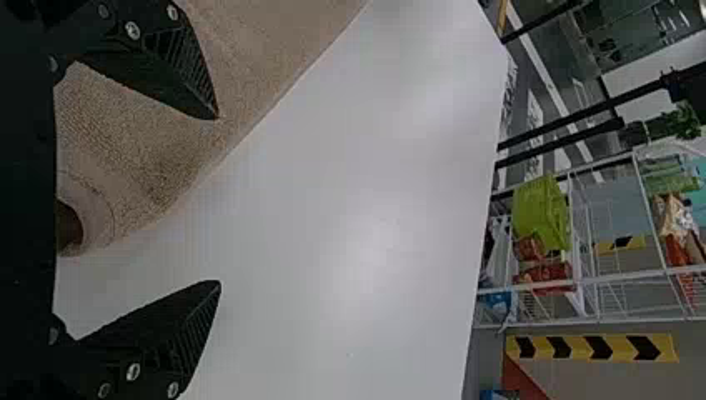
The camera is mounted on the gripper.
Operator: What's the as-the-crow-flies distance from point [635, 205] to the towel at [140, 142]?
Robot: Close to 98.9 inches.
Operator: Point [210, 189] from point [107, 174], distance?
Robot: ~2.9 inches
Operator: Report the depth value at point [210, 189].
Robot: Somewhere near 10.5 inches.
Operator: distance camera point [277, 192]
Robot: 12.1 inches.
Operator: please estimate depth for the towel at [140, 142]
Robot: Around 8.7 inches.
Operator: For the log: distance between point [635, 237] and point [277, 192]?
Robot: About 98.5 inches apart.
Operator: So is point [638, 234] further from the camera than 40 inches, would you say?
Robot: yes
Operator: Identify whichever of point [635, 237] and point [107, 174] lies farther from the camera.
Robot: Looks like point [635, 237].
